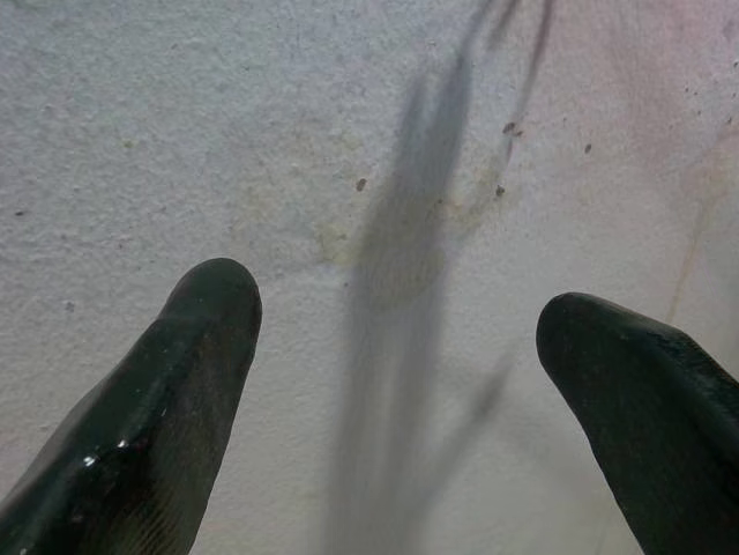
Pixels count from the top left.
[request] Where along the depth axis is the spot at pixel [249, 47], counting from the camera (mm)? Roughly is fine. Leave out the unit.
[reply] 125
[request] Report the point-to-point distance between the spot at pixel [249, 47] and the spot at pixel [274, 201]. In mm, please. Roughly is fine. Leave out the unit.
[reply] 44
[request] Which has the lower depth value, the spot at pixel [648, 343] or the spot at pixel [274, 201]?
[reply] spot at pixel [648, 343]
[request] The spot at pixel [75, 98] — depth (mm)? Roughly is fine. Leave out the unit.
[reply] 111
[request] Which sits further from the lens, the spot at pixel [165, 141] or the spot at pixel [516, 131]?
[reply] spot at pixel [516, 131]
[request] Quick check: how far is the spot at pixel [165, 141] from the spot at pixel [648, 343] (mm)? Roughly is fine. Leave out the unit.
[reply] 120
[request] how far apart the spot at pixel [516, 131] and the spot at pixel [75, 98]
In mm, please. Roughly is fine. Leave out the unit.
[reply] 147
